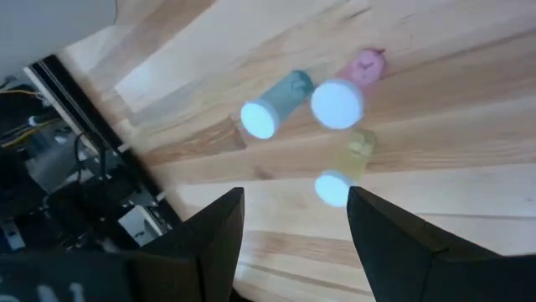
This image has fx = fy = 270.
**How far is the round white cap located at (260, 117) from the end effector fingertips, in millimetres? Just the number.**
74

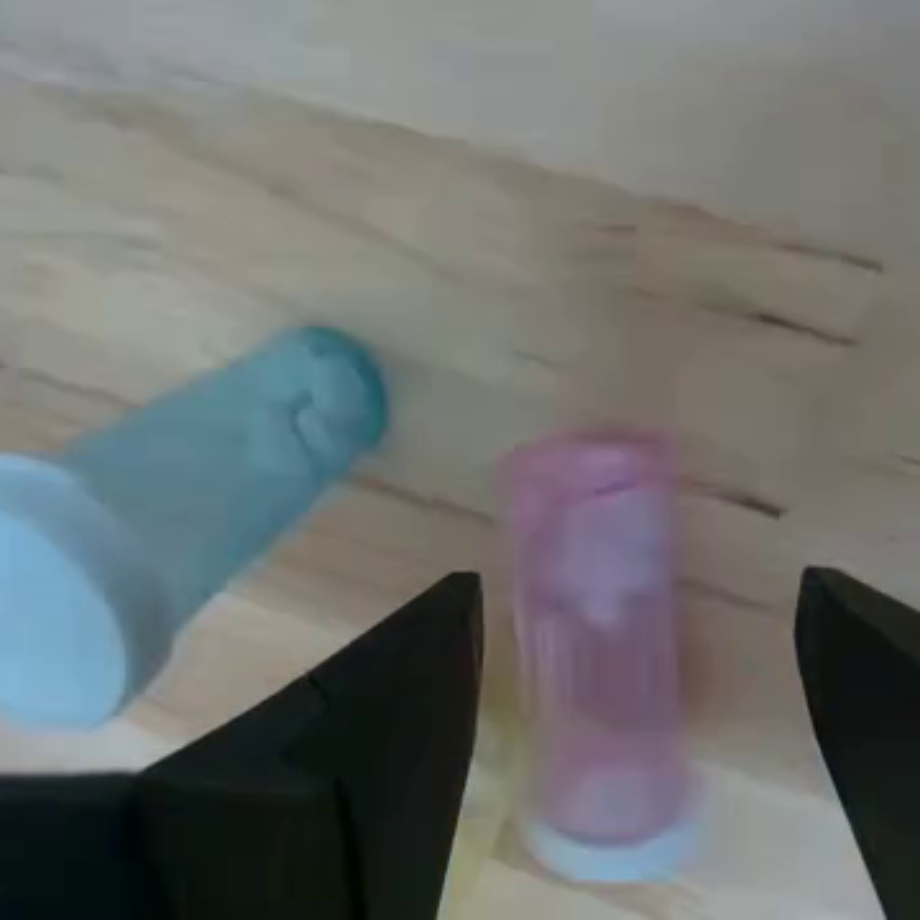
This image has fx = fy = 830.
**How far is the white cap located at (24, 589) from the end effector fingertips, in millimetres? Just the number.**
70

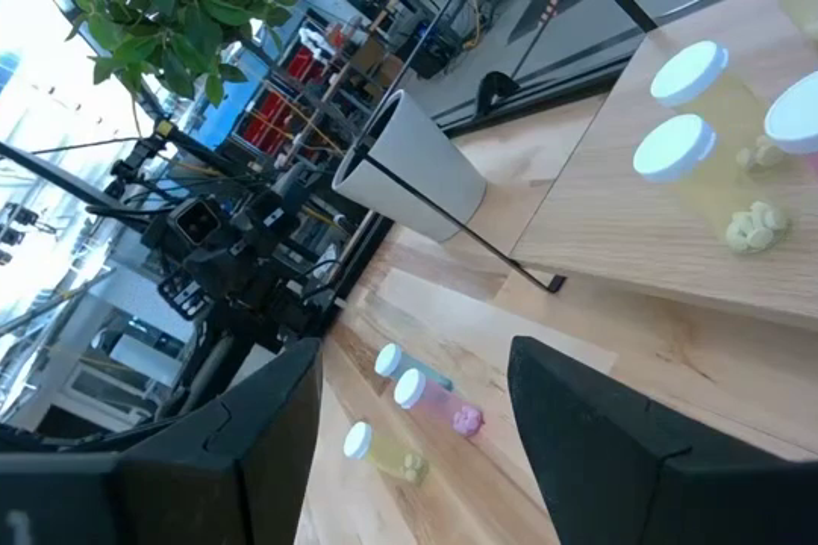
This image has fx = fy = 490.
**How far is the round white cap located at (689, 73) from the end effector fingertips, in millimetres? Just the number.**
171

